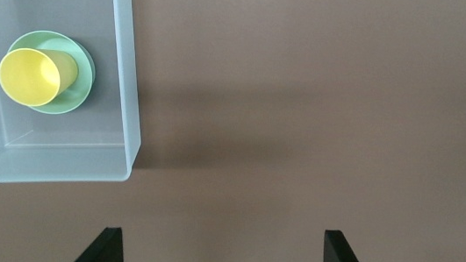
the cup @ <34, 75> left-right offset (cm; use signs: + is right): -27.6
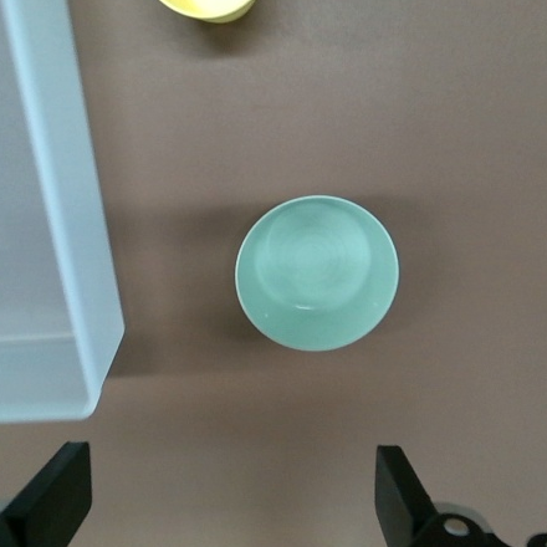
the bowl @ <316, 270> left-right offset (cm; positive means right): 5.2
